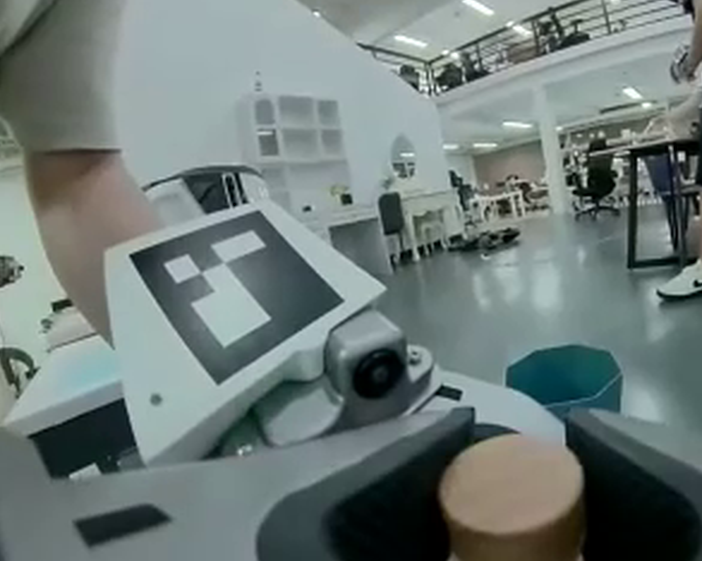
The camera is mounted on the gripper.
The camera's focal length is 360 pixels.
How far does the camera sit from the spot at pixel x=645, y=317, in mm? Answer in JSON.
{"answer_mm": 1187}
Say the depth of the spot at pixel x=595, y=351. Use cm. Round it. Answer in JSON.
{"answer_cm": 64}
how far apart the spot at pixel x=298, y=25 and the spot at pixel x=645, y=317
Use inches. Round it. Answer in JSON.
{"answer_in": 170}
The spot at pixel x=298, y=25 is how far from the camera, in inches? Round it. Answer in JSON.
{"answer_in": 144}
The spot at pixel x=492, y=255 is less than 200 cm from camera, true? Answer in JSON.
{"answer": false}
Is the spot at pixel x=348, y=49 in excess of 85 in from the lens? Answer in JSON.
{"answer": true}
